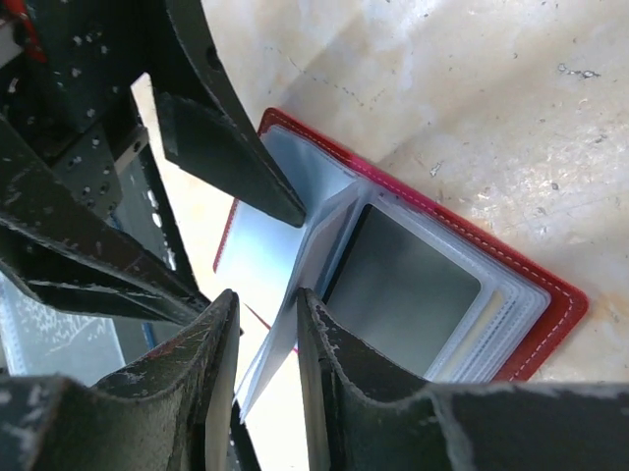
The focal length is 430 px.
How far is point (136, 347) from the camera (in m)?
0.35
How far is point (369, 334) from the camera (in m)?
0.17
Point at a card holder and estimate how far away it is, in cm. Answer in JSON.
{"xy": [550, 303], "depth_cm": 13.5}
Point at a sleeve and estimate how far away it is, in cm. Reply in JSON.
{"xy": [324, 245], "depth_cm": 18.0}
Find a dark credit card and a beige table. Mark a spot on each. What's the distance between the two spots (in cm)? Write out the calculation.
Dark credit card: pixel (413, 294), depth ~ 15.6 cm
Beige table: pixel (501, 98), depth ~ 14.2 cm
Difference across the image ~ 7.2 cm
Depth difference = 15.6 - 14.2 = 1.4 cm
Straight-line distance = sqrt(difference across the image**2 + depth difference**2) = sqrt(7.2**2 + 1.4**2) = 7.3 cm
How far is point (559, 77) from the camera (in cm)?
12.9
